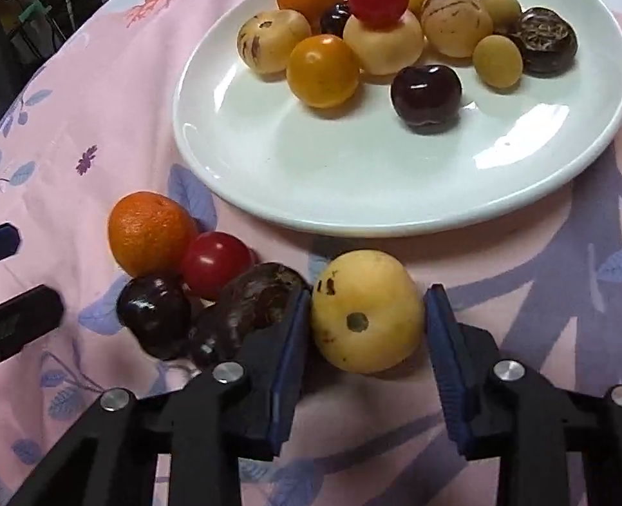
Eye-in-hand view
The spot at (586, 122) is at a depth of 135 millimetres.
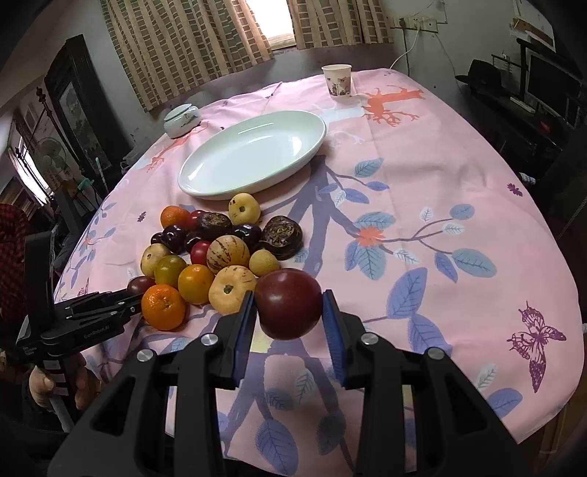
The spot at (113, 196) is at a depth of 485 millimetres.
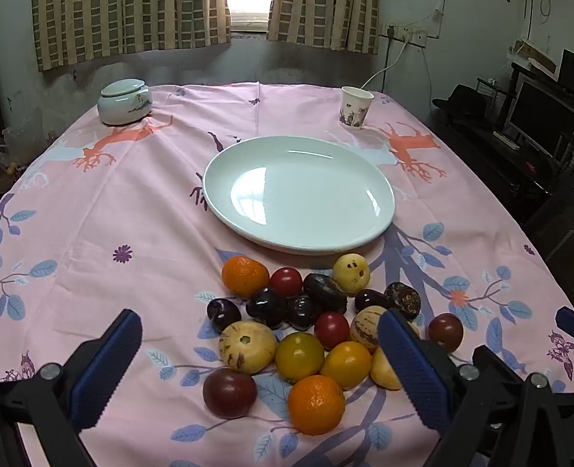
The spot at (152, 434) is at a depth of 163 millimetres.
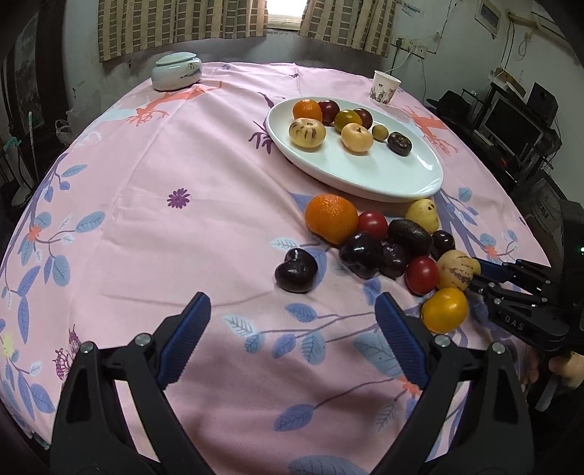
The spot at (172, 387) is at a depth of 104 millimetres.
